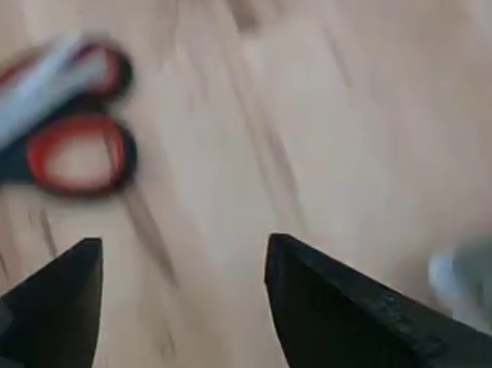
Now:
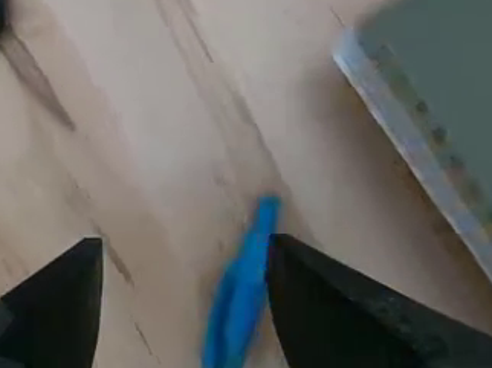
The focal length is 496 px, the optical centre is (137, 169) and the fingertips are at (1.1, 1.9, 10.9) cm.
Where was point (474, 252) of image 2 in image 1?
out of view
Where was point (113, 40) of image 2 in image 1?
[222, 207]
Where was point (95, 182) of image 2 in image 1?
[187, 335]
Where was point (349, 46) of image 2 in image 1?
[447, 271]
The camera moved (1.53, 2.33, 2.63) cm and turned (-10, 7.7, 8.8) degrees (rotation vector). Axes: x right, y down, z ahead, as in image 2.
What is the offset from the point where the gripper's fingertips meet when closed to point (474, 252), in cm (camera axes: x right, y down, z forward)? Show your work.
In image 1: out of view, so can't triangulate
Depth by eye ~ 12.8 cm
Right of the camera = (x - centre x) * depth / focal length = (474 - 137) * 12.8 / 496 = 8.7 cm
Down from the camera = (y - centre y) * depth / focal length = (252 - 169) * 12.8 / 496 = 2.1 cm
Offset = (right, down, depth) - fingertips = (8.7, 2.1, 12.8) - (1.1, 1.9, 10.9) = (7.6, 0.2, 1.9) cm
Is that point where the fingertips would close? no
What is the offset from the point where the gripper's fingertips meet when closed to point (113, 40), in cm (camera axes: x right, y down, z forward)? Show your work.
In image 1: (222, 207)
Lens distortion: small
Corrected for the turn = (222, 207) rotated by (10, -7.7, -8.8) degrees = (153, 112)
Disparity in y = 112 - 40 = 72 px
Pixels from centre = 112 - 169 = -57 px
Depth = (focal length * move down - pixels from centre * move ahead) / disparity = (496 * 2.33 - (-57) * 2.63) / 72 = (1155.68 - (-149.91)) / 72 = 1305.59 / 72 = 18.1 cm
Right of the camera = (x - centre x) * depth / focal length = (113 - 137) * 18.1 / 496 = -0.9 cm
Down from the camera = (y - centre y) * depth / focal length = (40 - 169) * 18.1 / 496 = -4.7 cm
Offset = (right, down, depth) - fingertips = (-0.9, -4.7, 18.1) - (1.1, 1.9, 10.9) = (-2.0, -6.6, 7.2) cm
Is that point where the fingertips would close? no
